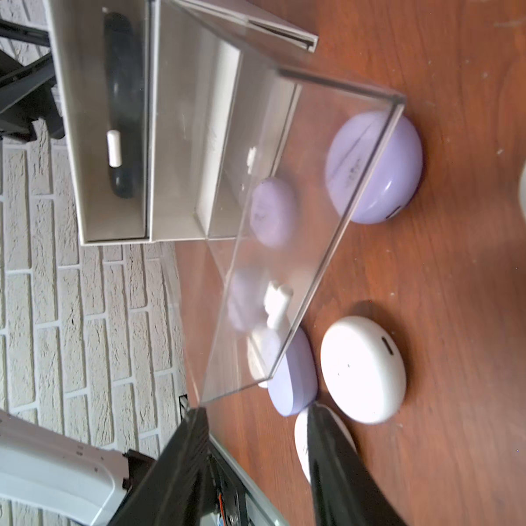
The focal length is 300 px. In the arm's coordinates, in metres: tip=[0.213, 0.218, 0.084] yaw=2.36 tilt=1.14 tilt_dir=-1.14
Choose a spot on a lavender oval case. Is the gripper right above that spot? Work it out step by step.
Lavender oval case: at (292, 386)
Spot straight below the gripper: (410, 375)
Gap right in the image ≈ -0.071 m
Gap up in the image ≈ -0.038 m
Image right, in the arm's axes = (cos(yaw), sin(yaw)) = (cos(2.36), sin(2.36)) = (-0.710, 0.704)
Image up, in the arm's axes = (-sin(yaw), cos(yaw)) = (-0.704, -0.710)
Move = gap right * image right + gap up * image up = -0.071 * (-0.710, 0.704) + (-0.038) * (-0.704, -0.710) = (0.077, -0.023) m
Goal = tip + move = (0.213, 0.218) + (0.077, -0.023) = (0.290, 0.195) m
Length of the move = sqrt(0.077^2 + (-0.023)^2) = 0.080 m
Lined up (within 0.02 m)? 0.080 >= 0.02, so no
